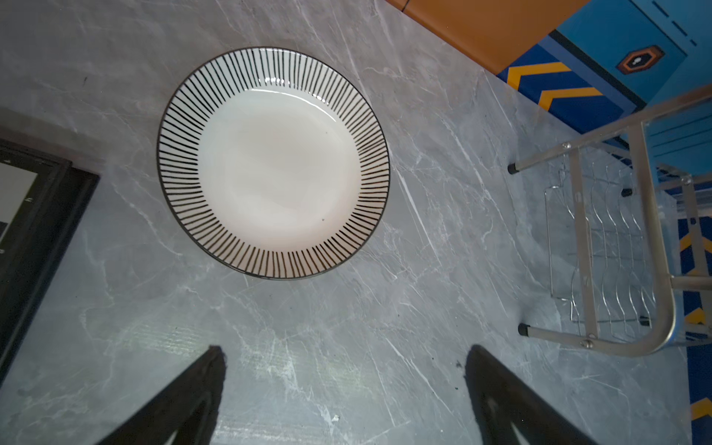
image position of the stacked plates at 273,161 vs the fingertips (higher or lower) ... higher
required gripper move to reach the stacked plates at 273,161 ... left: 80 mm, up: 18 mm, forward: 204 mm
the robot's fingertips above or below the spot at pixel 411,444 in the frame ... above
